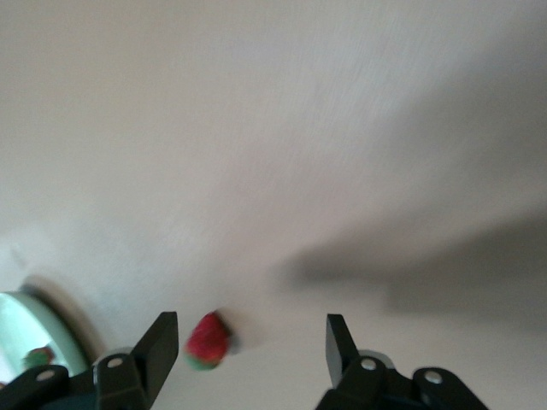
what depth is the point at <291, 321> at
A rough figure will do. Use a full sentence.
The z-distance from the camera to the point at <291, 321> is 21 centimeters.

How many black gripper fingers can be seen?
Two.

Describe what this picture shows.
A robot's black gripper fingers are over a pale surface with a strawberry between them, a mint-green dish at the lower left and a soft shadow on the right.

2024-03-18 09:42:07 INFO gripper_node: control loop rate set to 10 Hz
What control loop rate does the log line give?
The control loop rate was set to 10 Hz.

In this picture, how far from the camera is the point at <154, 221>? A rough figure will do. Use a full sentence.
The depth of the point at <154, 221> is 25 centimeters.

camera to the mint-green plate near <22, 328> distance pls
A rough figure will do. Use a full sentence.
The z-distance from the camera to the mint-green plate near <22, 328> is 40 centimeters.

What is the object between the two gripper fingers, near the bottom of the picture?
It is a red strawberry with a green end.

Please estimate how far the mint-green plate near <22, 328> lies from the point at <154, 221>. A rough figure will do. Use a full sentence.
In the real scene, the mint-green plate near <22, 328> and the point at <154, 221> are separated by 30 centimeters, point to point.

